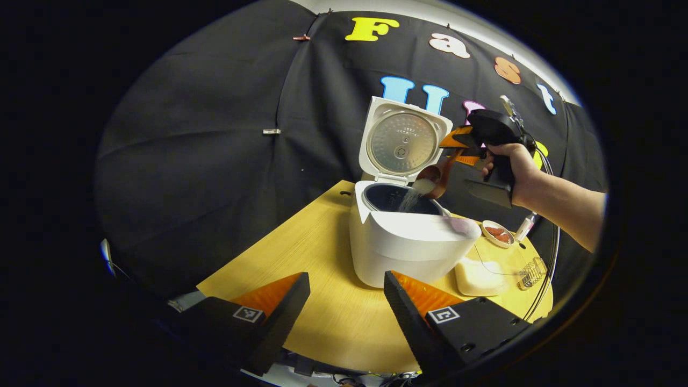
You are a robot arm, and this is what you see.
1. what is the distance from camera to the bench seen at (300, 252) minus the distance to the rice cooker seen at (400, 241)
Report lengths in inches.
The gap is 6.0 in.
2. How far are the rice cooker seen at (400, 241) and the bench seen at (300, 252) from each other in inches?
Approximately 9.8 in.
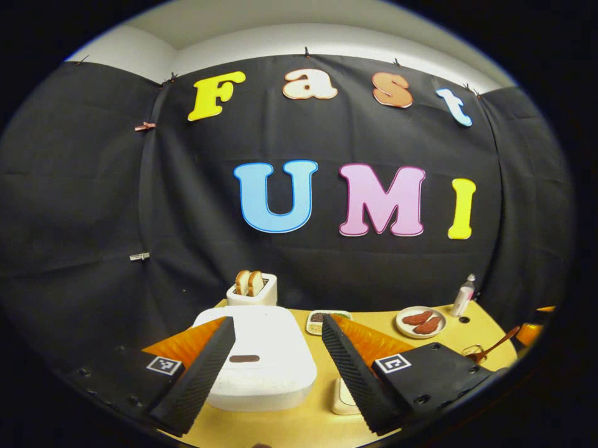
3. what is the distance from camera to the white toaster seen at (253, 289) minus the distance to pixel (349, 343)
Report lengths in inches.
The gap is 20.4 in.
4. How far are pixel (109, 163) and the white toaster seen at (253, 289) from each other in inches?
Approximately 33.8 in.
